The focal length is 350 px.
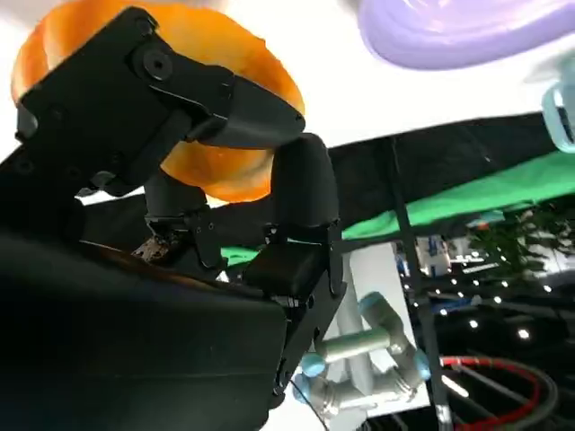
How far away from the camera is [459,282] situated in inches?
207.95

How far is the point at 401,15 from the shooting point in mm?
202

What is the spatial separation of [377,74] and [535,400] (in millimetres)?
5022

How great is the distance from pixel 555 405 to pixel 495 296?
5.364ft

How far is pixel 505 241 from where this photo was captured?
13.580 feet

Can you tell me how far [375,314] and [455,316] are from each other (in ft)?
16.404

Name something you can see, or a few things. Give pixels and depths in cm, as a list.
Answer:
- plate (449, 30): 23.0 cm

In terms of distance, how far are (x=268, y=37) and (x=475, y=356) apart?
6063 mm

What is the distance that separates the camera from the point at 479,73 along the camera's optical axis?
332 mm

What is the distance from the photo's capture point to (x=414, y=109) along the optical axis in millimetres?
391

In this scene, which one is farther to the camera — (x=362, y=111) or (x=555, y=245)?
(x=555, y=245)

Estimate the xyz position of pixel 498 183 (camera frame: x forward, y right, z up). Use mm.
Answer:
(775, 466, 77)

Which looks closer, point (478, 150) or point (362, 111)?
point (362, 111)

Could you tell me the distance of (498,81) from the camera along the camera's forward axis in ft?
1.173

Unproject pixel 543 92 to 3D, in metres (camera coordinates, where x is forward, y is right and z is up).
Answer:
(0.417, 0.305, 0.152)

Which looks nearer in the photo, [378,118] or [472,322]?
[378,118]

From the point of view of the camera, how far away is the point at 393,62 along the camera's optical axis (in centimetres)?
21.7

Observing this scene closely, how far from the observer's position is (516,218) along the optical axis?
411.6 centimetres
